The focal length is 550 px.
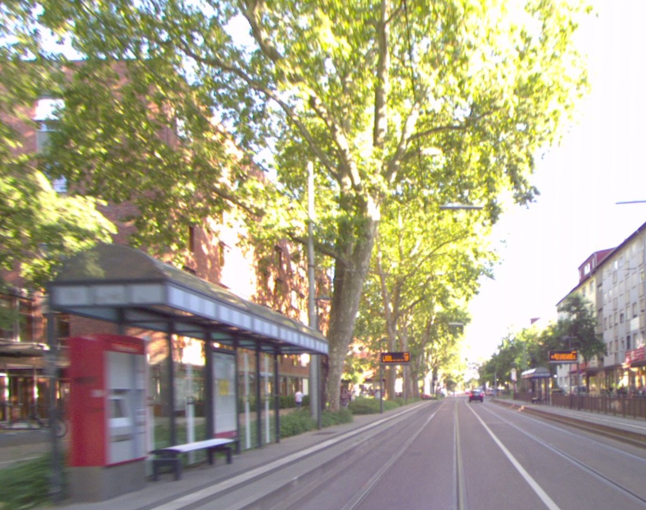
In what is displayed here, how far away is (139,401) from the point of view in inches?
301

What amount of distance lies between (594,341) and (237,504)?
47.8m

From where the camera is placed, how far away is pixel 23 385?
3319cm

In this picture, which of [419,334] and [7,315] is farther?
[419,334]

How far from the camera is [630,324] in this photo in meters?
46.0

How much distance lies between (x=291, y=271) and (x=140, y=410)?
50839 millimetres

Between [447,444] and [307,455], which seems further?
[447,444]

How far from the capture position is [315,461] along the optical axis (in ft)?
34.0

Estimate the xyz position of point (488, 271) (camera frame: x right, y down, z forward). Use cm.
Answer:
(1467, 117, 4769)

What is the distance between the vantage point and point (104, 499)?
675 cm

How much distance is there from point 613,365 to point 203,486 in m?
47.9

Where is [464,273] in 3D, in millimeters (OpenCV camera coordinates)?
(12305, 1275, 46915)

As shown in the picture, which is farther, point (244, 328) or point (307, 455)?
point (307, 455)

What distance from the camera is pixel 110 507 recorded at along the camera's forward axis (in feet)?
22.3

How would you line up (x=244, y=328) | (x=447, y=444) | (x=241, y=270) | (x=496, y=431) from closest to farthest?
(x=244, y=328) < (x=447, y=444) < (x=496, y=431) < (x=241, y=270)

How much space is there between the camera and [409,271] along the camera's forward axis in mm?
43794

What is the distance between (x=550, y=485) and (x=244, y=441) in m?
7.51

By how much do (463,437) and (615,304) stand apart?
4204cm

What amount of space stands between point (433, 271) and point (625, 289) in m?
20.4

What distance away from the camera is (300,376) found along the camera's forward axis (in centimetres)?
5853

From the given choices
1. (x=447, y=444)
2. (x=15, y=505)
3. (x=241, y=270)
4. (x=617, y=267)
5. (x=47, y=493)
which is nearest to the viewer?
(x=15, y=505)

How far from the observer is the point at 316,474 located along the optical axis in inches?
342

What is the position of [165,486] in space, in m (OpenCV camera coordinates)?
(-2.35, 3.52, 8.54)
